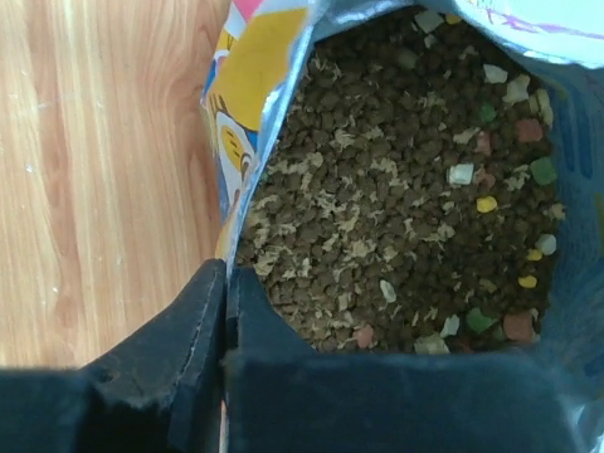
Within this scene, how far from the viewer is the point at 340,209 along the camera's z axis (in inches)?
10.66

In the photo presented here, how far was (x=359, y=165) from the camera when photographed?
27.1 centimetres

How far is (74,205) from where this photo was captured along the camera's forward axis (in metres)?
0.30

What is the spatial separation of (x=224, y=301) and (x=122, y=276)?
226 millimetres

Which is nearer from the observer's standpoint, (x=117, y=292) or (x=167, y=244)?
(x=117, y=292)

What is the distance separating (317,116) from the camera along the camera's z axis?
0.879ft

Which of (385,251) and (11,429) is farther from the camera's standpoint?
(385,251)

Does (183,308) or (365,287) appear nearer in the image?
(183,308)

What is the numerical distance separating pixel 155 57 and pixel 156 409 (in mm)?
322

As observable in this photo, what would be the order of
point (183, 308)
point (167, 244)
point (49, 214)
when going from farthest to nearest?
point (167, 244), point (49, 214), point (183, 308)

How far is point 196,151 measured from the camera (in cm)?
35.4

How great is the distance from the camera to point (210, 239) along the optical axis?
1.187 feet

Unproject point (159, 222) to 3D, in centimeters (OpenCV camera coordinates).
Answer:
(-9.1, -0.3, 33.7)

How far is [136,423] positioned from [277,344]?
0.150ft

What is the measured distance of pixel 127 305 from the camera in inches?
12.72

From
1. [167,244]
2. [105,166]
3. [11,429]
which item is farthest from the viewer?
[167,244]

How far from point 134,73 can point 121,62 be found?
0.033 ft

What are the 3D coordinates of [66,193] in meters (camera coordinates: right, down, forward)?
(-0.135, -0.019, 0.297)

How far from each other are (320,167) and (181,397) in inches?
8.30

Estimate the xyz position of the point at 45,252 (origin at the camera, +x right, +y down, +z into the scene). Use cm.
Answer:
(-14.3, 1.5, 29.0)

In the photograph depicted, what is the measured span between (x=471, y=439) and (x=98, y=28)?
0.33m

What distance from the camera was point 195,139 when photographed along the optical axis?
35.3 centimetres

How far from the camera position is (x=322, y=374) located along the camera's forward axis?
34mm
